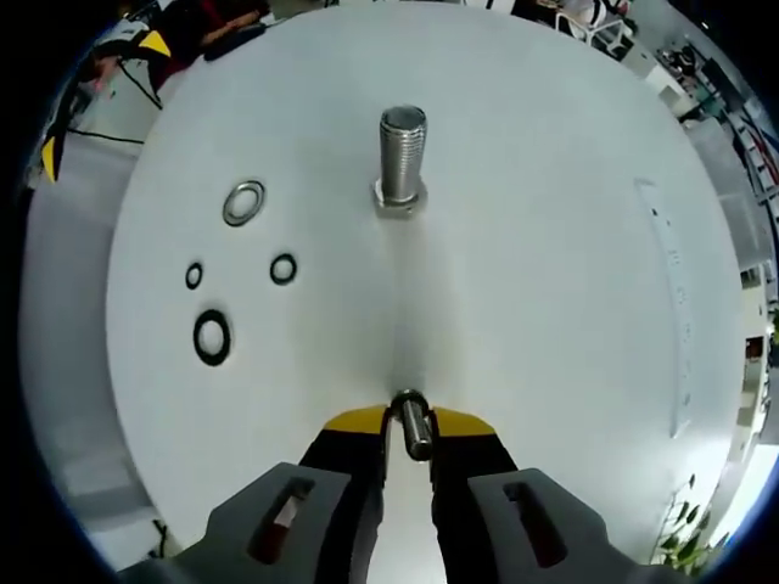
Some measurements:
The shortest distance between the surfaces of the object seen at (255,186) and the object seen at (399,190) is 7.5cm.
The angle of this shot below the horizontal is 80 deg.
